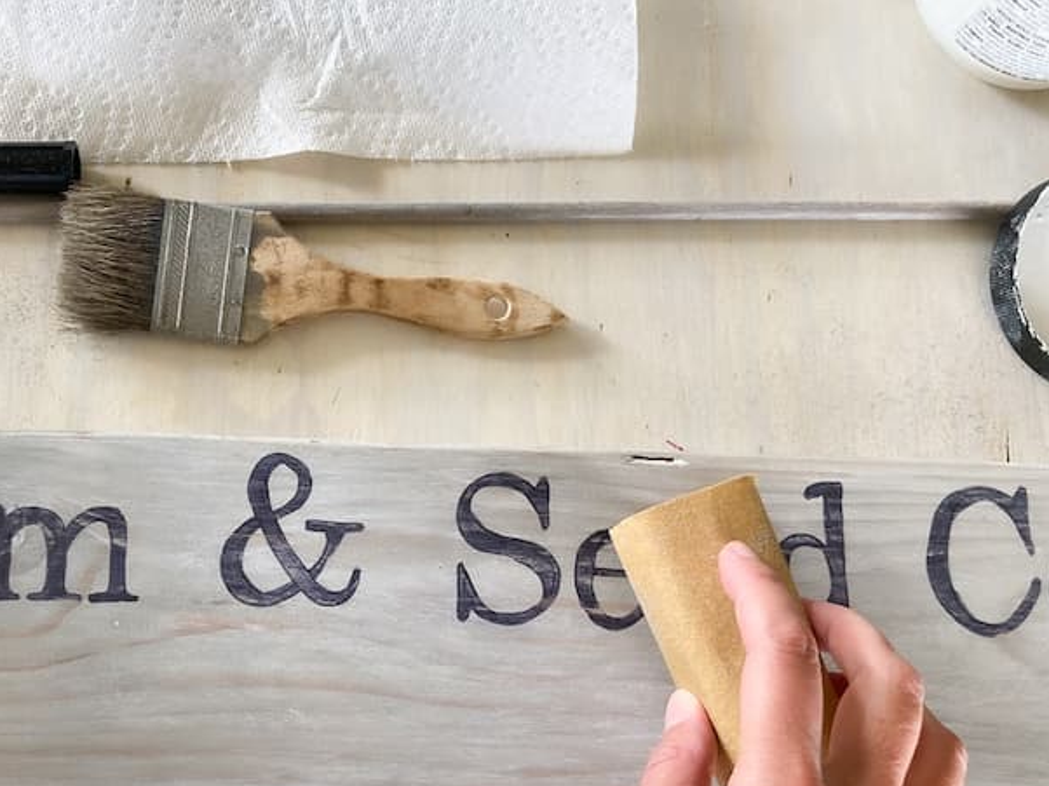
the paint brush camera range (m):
0.544
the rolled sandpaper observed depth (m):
0.479
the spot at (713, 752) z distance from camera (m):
0.477
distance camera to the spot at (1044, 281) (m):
0.553
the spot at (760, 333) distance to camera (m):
0.569
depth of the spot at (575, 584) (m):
0.522
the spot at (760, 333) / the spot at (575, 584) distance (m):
0.131
